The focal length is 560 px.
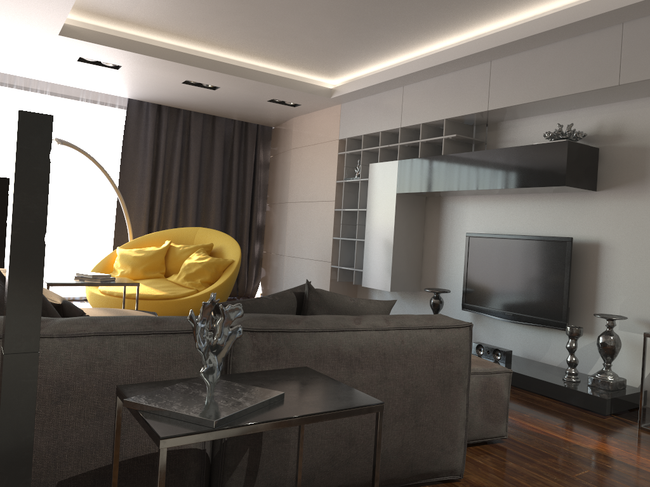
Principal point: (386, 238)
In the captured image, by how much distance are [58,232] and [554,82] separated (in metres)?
5.93

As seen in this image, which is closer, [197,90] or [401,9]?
[401,9]

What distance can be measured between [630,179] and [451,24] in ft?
5.79

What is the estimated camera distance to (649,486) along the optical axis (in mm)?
2462

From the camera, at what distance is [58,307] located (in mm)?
2764

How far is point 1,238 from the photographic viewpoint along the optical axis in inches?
151

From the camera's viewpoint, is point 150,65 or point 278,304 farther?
point 150,65

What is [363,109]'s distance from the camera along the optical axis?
5956 mm

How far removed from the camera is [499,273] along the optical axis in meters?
4.65

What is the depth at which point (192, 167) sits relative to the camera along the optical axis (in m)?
7.38

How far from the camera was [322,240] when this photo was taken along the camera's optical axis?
6.52 metres

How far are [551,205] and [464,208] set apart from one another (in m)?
0.97

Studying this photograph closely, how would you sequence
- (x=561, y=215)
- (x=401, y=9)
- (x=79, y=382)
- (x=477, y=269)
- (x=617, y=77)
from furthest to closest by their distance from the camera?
(x=477, y=269) > (x=561, y=215) > (x=401, y=9) > (x=617, y=77) > (x=79, y=382)

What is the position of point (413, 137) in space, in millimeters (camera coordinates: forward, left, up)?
(5525, -270, 997)

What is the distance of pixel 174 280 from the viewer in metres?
5.38

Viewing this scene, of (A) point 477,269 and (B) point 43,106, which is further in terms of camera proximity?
(B) point 43,106

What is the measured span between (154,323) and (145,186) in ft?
18.5

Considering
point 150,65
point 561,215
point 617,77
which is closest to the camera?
point 617,77

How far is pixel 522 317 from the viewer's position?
443cm

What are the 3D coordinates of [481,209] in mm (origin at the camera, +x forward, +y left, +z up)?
(5030, -857, 256)

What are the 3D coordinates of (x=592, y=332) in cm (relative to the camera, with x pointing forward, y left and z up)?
(408, -151, -69)

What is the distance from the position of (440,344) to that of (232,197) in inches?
239

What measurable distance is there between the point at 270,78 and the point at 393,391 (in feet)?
14.1
